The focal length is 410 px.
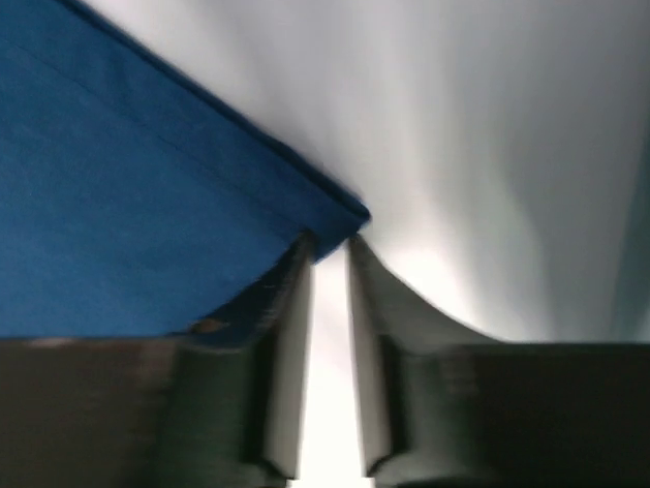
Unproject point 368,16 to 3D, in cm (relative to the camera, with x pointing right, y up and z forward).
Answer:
(1.3, 6.8, 11.9)

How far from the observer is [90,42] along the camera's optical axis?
0.133 meters

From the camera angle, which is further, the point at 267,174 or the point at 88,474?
the point at 267,174

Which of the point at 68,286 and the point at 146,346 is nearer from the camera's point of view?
the point at 146,346

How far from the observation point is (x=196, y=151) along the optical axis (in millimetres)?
147

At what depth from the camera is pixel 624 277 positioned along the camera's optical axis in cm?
15.1

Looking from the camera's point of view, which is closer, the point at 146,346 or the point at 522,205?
the point at 146,346

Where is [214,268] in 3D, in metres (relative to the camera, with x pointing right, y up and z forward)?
(-0.048, -0.011, 0.172)

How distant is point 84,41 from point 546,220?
172 mm

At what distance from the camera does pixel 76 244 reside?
0.575 feet

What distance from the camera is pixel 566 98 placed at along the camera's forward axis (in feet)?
0.408

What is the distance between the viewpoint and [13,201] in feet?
0.549

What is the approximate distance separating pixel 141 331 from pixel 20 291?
0.201ft

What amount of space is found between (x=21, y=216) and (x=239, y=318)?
0.503 ft

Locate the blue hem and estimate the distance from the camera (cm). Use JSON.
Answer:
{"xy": [339, 216], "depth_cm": 15.2}

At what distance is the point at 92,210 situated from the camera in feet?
0.543

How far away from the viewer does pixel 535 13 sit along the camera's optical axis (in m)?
0.114

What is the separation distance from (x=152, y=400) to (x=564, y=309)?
17.1 cm
